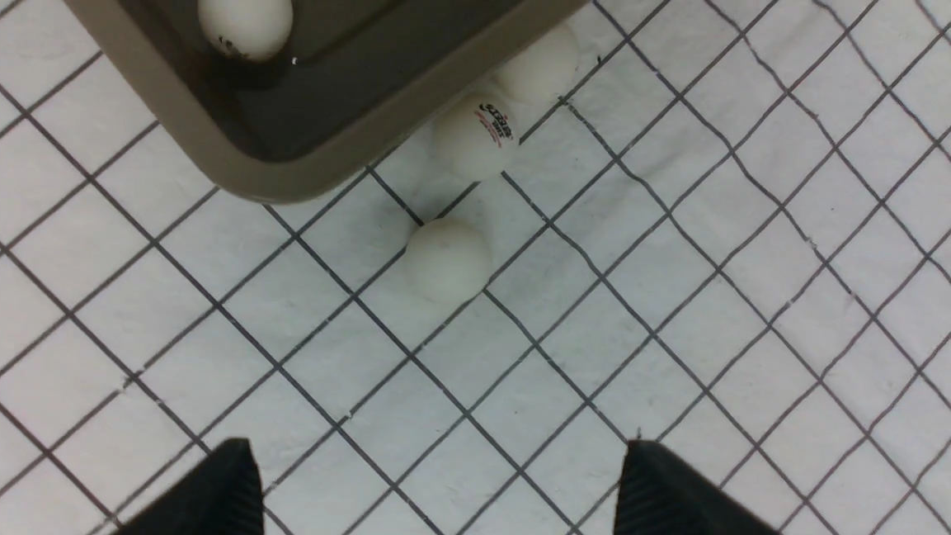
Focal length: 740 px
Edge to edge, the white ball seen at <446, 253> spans 3.9 centimeters.
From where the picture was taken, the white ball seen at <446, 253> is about 32.0 centimeters away.
